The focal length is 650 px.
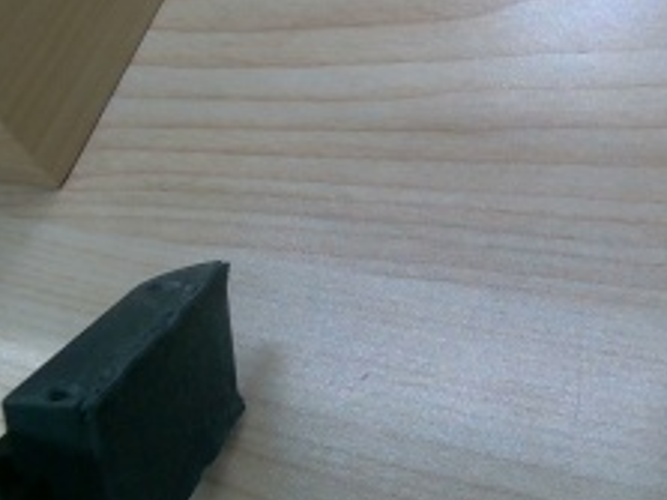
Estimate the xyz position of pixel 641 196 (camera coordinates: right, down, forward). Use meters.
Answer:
(0.056, -0.010, 0.112)

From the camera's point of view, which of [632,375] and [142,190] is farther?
[142,190]

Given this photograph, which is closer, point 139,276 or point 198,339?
point 198,339

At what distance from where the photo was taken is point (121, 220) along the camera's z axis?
0.411 ft

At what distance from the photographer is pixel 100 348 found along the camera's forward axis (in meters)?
0.070

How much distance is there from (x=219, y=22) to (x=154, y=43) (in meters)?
0.015

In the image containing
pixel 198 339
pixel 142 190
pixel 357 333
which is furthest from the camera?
pixel 142 190

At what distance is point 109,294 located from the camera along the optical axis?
0.385 feet

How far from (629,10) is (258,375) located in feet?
0.358

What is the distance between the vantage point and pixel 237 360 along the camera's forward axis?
10.8 centimetres

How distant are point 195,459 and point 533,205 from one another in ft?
0.232

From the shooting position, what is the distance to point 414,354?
0.342 feet

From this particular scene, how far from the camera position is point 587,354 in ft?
0.325

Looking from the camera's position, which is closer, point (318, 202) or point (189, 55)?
point (318, 202)

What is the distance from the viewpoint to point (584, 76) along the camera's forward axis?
5.02 inches

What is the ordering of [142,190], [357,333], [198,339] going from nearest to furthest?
1. [198,339]
2. [357,333]
3. [142,190]

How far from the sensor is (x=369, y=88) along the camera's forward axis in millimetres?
134

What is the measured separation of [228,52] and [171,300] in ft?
0.266

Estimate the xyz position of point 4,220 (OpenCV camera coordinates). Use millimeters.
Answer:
(-58, -5, 129)

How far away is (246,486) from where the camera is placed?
0.098 metres

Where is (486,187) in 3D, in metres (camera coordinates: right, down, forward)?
(0.028, -0.012, 0.118)

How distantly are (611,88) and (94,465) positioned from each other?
0.113 m

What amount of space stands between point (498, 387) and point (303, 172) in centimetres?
5.5
